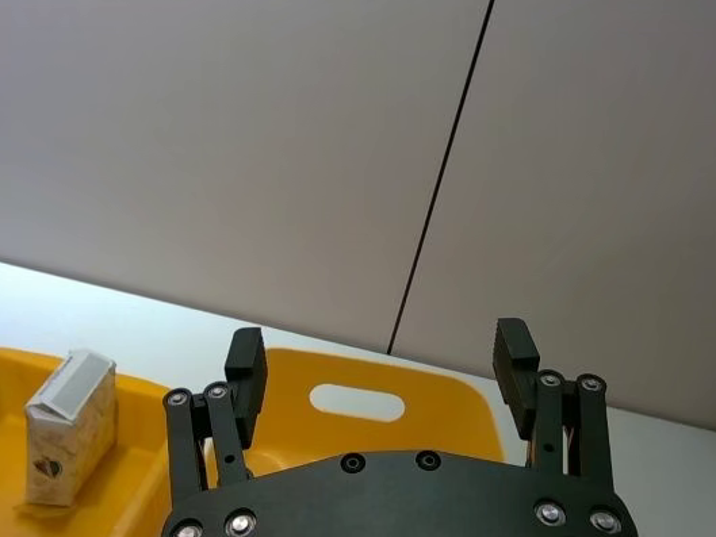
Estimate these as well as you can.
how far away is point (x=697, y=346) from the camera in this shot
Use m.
approx. 0.559 metres
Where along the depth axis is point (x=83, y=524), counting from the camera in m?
approx. 0.383 metres
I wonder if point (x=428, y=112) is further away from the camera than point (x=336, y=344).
no
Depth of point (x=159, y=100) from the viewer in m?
approx. 0.518 metres
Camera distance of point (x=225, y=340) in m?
approx. 0.593 metres
